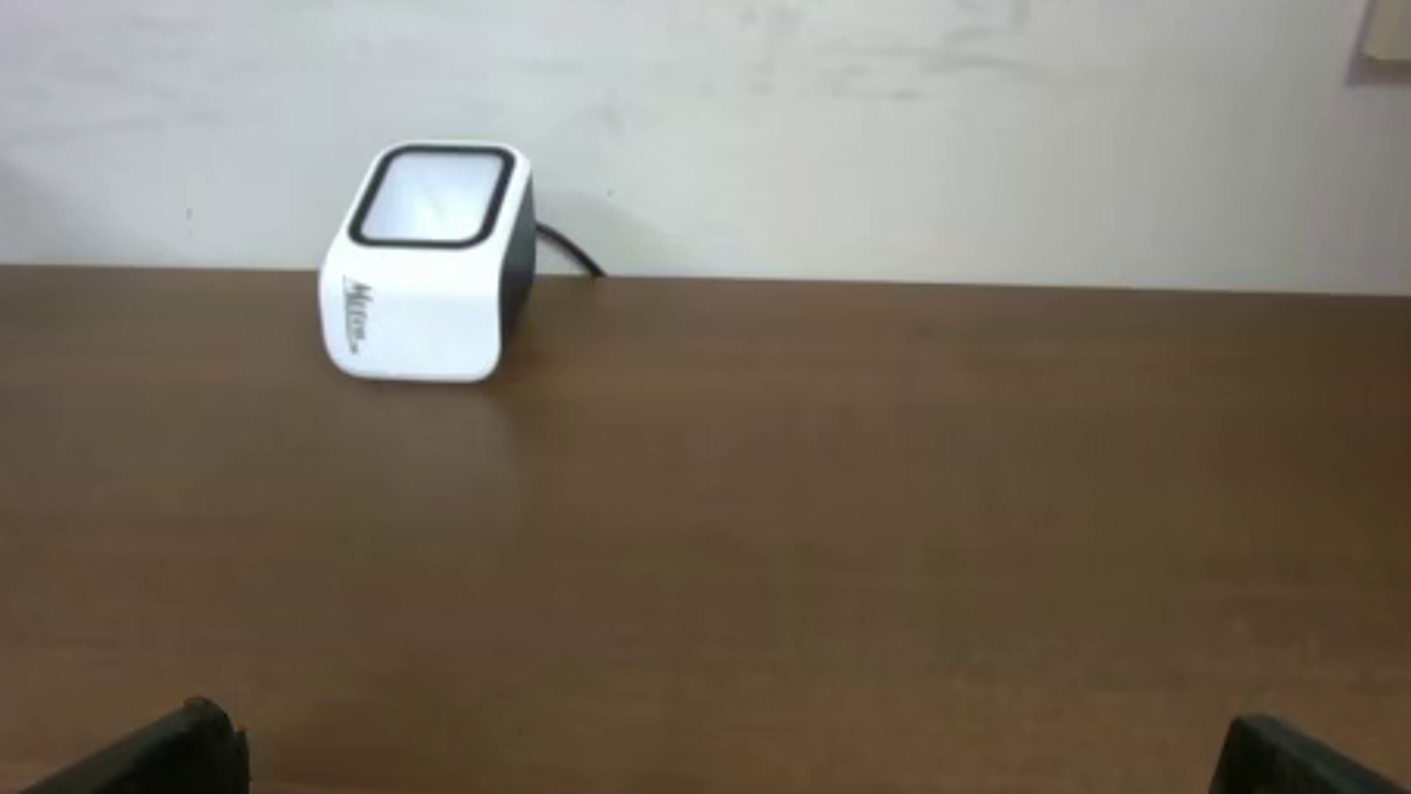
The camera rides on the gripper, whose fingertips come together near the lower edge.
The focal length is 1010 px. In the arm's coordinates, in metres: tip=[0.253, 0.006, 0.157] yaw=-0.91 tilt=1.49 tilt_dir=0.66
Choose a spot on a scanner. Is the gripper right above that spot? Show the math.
Scanner: pixel (428, 263)
Going straight down, the gripper lands: below the image
Gap right in the image ~ -0.143 m
Gap up in the image ~ 0.389 m
Image right, in the arm's axes = (cos(yaw), sin(yaw)) = (cos(-0.91), sin(-0.91)) = (0.614, -0.790)
Image up, in the arm's axes = (-sin(yaw), cos(yaw)) = (0.790, 0.614)
Move = gap right * image right + gap up * image up = -0.143 * (0.614, -0.790) + 0.389 * (0.790, 0.614) = (0.220, 0.352) m
New position = tip + move = (0.253, 0.006) + (0.220, 0.352) = (0.473, 0.358) m
Length of the move = sqrt(0.220**2 + 0.352**2) = 0.415 m
Lined up (within 0.02 m)? 0.415 >= 0.02, so no
